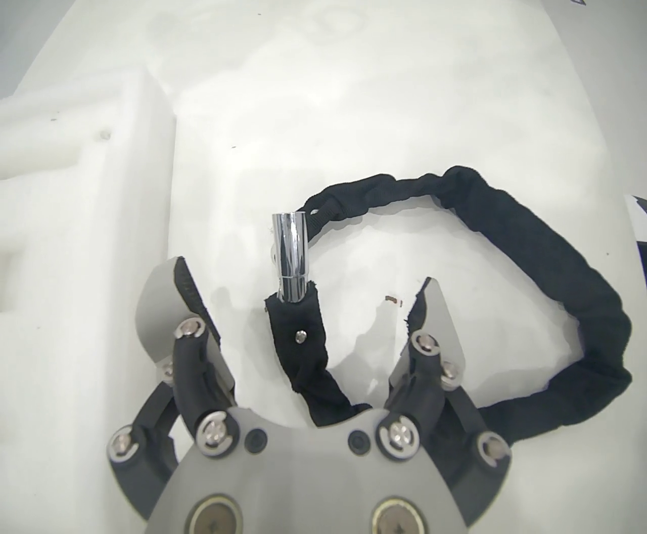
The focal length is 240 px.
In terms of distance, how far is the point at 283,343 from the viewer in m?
0.132

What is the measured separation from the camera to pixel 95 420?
0.112 metres

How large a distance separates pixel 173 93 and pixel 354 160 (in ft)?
0.580

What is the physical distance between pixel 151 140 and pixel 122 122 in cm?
2.2

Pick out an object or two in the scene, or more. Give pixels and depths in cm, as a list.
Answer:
- lock [557, 263]: 14.0 cm
- chrome cylinder [289, 252]: 12.6 cm

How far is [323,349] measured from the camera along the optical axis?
0.137 meters

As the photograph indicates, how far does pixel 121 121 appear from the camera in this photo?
15.6 cm

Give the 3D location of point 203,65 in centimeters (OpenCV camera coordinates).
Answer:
(-10.1, -19.6, 21.9)

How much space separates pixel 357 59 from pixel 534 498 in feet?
1.171

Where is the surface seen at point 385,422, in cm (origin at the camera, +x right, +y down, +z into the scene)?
(1.9, 3.8, 6.0)

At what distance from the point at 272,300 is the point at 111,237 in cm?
10.0

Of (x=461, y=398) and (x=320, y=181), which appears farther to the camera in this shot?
(x=320, y=181)

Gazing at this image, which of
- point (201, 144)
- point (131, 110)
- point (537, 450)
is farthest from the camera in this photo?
point (201, 144)

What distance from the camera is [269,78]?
0.213 m

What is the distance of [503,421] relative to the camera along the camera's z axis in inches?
4.88

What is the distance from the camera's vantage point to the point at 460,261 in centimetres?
16.4

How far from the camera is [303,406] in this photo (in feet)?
0.452

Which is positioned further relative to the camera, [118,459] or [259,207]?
[259,207]
